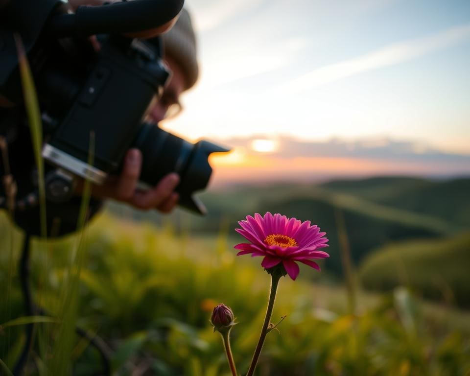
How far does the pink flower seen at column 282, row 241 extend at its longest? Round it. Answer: 7 cm
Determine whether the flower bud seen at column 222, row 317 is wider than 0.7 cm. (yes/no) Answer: yes
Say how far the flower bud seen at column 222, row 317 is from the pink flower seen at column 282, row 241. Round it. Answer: 7 cm
